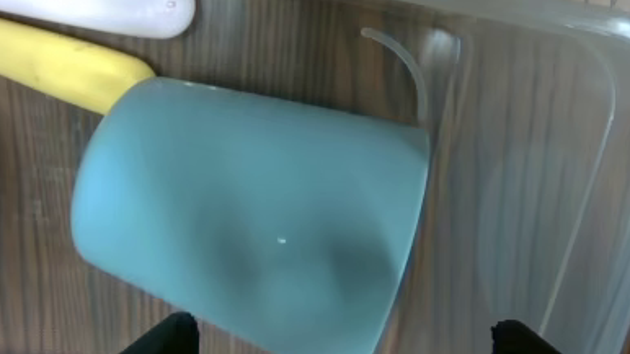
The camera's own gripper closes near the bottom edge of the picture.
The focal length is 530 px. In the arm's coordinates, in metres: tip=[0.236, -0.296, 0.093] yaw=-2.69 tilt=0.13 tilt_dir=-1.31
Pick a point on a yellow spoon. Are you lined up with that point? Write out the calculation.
Yellow spoon: pixel (75, 69)
Where the gripper would land: (339, 153)
Gap right in the image ≈ -0.084 m
Gap up in the image ≈ 0.032 m
Image right, in the arm's axes = (cos(yaw), sin(yaw)) = (cos(-2.69), sin(-2.69)) = (-0.900, -0.436)
Image up, in the arm's axes = (-sin(yaw), cos(yaw)) = (0.436, -0.900)
Move = gap right · image right + gap up · image up = -0.084 · (-0.900, -0.436) + 0.032 · (0.436, -0.900) = (0.090, 0.008) m
New position = tip + move = (0.236, -0.296) + (0.090, 0.008) = (0.326, -0.288) m
Distance to move = √(0.090² + 0.008²) = 0.090 m
Lined up (within 0.02 m)? 0.090 ≥ 0.02, so no
